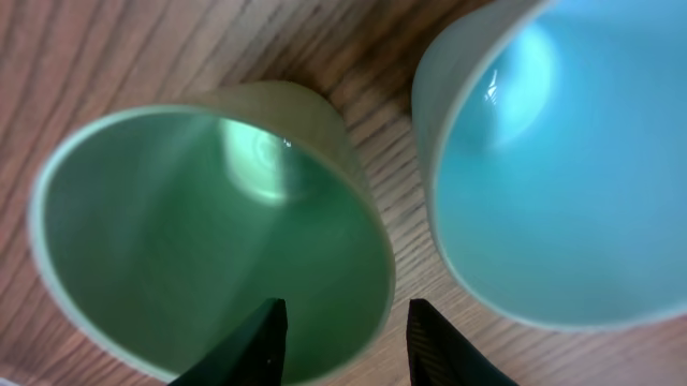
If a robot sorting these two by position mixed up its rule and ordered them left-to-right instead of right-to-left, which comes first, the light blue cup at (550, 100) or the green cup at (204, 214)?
The green cup
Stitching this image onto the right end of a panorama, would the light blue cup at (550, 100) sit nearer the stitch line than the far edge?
No
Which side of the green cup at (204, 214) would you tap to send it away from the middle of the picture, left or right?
Right
